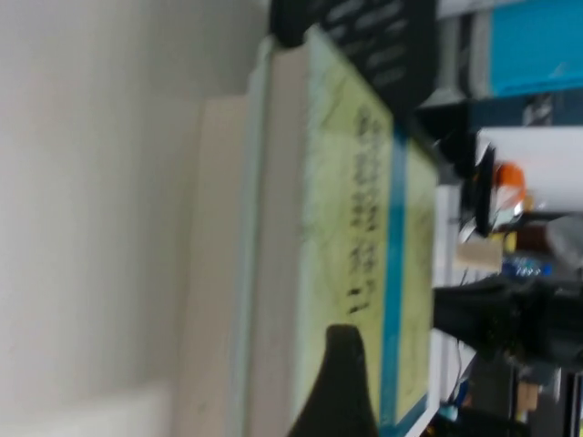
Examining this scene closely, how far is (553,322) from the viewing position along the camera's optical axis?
0.383 meters

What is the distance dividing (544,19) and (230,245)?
0.195 meters

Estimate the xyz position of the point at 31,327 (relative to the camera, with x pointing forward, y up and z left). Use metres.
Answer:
(0.186, -0.034, 0.086)

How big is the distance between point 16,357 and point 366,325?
151 mm

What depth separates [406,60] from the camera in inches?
11.88

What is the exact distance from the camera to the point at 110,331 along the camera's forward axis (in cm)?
21.8

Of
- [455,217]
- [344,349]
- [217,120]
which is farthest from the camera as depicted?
[455,217]

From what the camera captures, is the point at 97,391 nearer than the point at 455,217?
Yes

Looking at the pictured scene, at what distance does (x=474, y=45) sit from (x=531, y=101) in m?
0.219

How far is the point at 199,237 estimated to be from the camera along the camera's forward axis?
0.855 feet

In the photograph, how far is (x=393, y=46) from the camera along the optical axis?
0.303 meters

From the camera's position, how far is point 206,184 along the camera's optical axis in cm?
26.4

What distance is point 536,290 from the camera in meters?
0.403

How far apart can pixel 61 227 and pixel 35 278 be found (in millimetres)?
21

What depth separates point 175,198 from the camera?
255 mm

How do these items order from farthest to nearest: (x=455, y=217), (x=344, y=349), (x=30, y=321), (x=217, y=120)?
(x=455, y=217)
(x=217, y=120)
(x=30, y=321)
(x=344, y=349)

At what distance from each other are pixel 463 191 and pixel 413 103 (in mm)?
1020

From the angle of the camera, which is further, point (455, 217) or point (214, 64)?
point (455, 217)

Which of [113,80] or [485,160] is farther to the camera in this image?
[485,160]

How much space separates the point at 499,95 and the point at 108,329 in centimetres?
23.6

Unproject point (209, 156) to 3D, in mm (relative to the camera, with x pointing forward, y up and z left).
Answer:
(266, 34, 38)

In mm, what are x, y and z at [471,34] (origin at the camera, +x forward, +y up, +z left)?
(296, 103, -98)

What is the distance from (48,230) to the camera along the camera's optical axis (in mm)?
193
